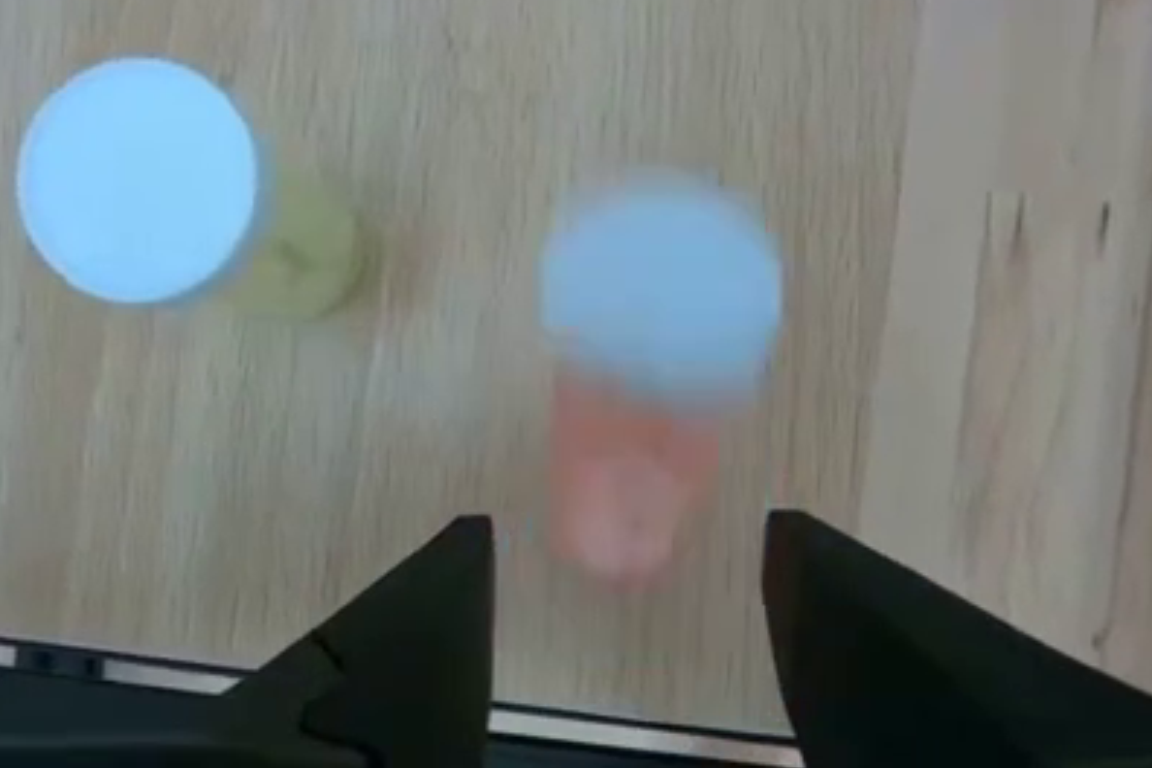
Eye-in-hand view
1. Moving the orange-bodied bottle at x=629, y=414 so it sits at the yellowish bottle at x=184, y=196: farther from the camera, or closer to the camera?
closer
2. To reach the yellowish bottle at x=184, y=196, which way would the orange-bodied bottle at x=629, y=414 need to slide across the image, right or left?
left
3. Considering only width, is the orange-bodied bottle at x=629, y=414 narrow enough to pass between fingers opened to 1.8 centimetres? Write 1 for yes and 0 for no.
0
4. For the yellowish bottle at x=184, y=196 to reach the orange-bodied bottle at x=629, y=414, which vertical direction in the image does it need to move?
down
